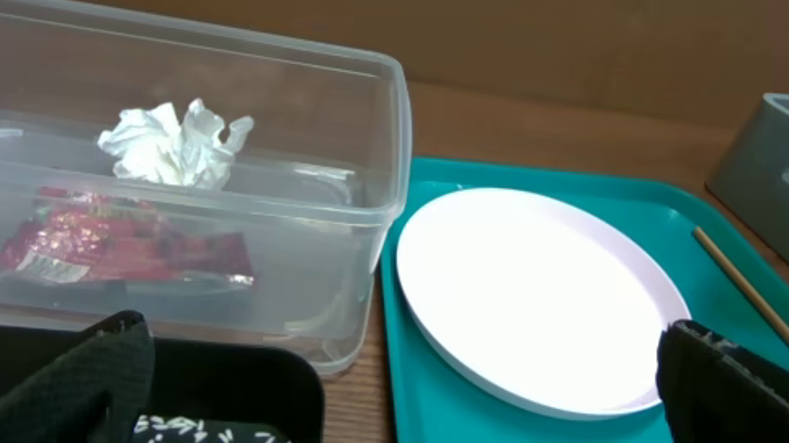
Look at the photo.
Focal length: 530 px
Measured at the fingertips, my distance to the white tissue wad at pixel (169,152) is 27.5 centimetres.
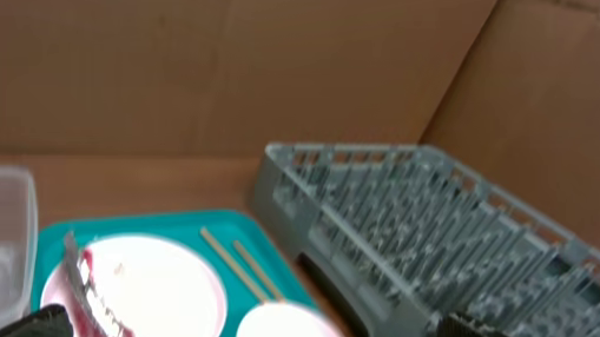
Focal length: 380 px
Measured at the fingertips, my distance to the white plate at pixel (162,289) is 36.5 centimetres.
